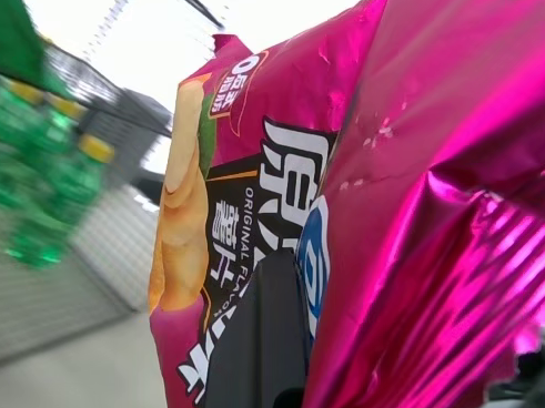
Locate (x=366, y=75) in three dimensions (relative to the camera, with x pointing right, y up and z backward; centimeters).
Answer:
(1.7, 2.3, -8.0)

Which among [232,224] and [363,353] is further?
[232,224]

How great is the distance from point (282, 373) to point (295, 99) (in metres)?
0.063

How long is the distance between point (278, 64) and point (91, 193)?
0.390 m

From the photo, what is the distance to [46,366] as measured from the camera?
361 mm

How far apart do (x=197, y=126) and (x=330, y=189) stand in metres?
0.077

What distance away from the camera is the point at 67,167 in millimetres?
440

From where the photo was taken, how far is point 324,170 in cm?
9.1

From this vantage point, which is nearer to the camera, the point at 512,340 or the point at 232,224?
the point at 512,340

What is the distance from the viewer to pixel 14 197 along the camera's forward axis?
0.504 m

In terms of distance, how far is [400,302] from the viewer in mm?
63

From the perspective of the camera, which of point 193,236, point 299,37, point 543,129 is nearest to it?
point 543,129

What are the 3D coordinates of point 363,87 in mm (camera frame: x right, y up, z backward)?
(16, 21, -79)

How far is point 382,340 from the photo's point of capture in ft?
0.208

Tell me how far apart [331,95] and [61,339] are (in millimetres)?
402

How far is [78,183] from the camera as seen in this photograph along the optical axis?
1.440ft

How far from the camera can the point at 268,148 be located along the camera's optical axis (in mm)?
111

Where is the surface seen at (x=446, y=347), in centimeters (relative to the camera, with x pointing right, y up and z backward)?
(2.4, -2.0, -6.1)

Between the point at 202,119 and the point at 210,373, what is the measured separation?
8.9cm

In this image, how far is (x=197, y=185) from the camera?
0.138 metres

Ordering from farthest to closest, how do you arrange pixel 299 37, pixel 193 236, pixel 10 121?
pixel 10 121, pixel 193 236, pixel 299 37

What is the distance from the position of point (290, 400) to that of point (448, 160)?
0.137ft

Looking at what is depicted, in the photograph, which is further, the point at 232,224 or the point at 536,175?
the point at 232,224
